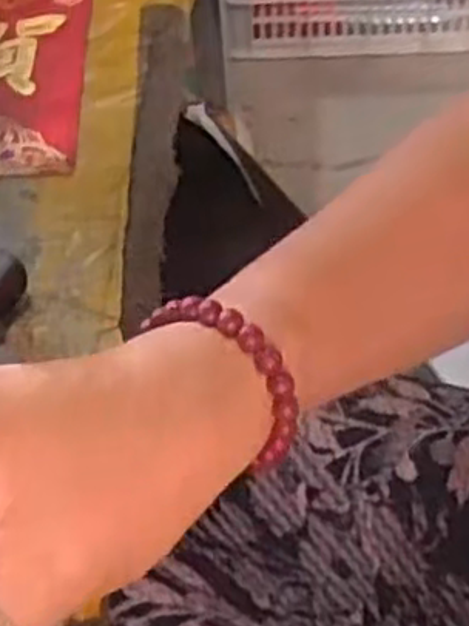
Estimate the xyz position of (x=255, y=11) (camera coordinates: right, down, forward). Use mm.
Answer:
(30, -419, 1313)

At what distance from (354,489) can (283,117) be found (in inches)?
34.07

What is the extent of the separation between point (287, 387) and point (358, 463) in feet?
0.674

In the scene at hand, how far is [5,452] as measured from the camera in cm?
24.4

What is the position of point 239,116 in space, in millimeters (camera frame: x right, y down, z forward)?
(8, -263, 1279)

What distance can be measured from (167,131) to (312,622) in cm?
23.8

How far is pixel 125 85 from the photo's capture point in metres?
0.454

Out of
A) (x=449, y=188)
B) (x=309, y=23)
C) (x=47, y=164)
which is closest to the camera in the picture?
(x=449, y=188)

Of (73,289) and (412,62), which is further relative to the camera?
(412,62)

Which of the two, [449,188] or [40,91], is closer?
[449,188]

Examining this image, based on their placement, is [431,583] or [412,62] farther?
[412,62]

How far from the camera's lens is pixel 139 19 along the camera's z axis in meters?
0.485

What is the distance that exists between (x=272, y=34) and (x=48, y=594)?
3.932 feet

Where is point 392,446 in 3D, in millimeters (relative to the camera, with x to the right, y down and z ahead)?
(76, 63, 485)

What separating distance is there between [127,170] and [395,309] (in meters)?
0.144

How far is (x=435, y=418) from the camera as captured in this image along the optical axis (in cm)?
50.2

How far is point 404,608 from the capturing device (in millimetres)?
471

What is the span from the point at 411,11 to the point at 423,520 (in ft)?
3.323

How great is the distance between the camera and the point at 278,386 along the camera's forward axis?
0.285 metres

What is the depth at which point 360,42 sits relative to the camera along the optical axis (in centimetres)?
134.9

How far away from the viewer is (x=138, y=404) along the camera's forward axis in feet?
0.862

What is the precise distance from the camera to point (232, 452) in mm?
279

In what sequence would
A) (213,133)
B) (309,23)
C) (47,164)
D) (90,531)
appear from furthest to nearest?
(309,23) > (213,133) > (47,164) > (90,531)
